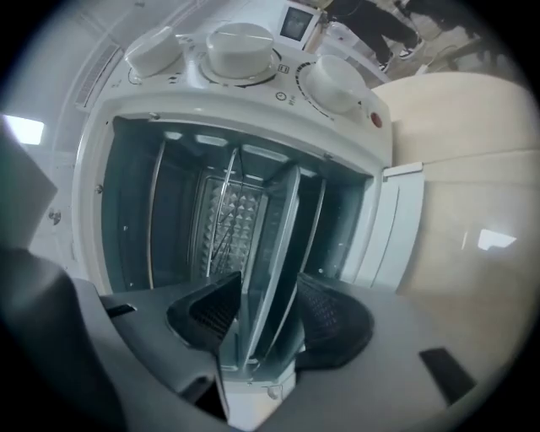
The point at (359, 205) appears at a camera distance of 9.8 centimeters.
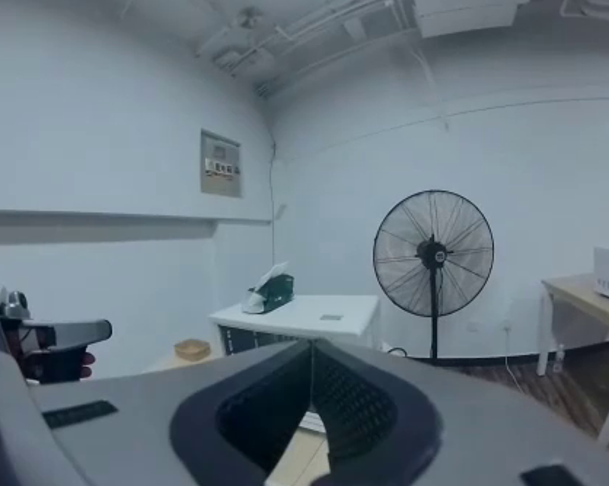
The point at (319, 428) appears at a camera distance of 41.9 centimeters.
